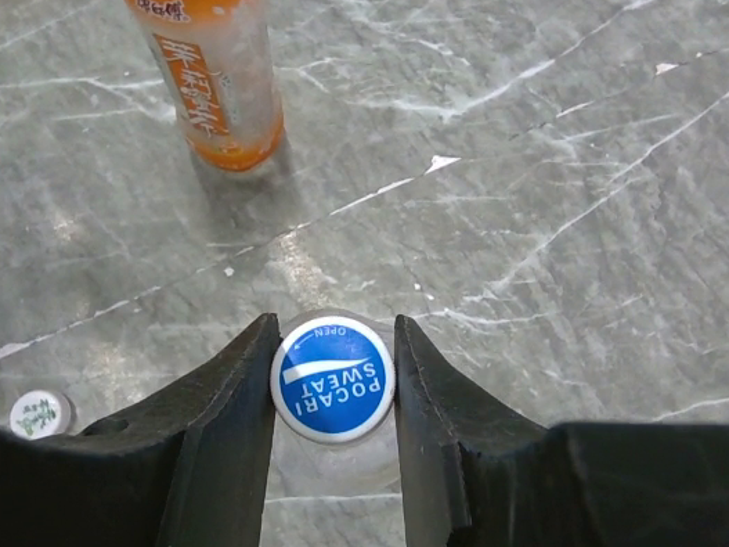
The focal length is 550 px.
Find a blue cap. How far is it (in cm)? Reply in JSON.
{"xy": [334, 381], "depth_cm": 12.2}
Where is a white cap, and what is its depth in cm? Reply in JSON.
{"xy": [42, 413], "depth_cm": 30.9}
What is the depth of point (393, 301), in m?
0.35
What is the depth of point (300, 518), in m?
0.31
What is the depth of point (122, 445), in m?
0.06
